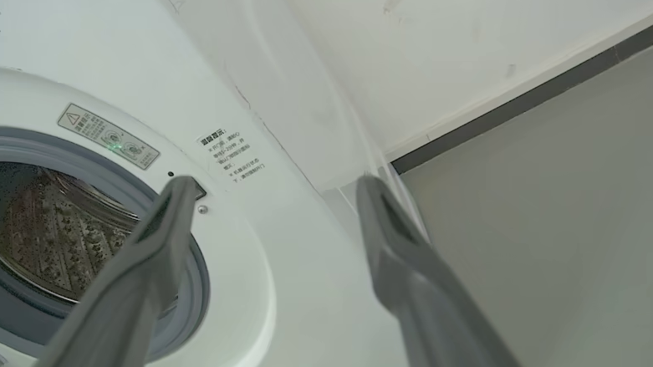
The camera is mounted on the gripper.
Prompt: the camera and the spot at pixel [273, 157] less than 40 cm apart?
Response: yes

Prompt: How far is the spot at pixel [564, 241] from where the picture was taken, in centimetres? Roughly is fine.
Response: 69 cm

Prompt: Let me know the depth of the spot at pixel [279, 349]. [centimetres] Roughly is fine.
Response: 45 cm

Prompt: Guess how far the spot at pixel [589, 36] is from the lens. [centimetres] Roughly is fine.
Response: 88 cm

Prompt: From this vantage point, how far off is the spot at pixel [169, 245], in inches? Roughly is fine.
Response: 3 in

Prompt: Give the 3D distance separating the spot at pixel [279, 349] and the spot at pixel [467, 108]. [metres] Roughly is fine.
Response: 0.71 m

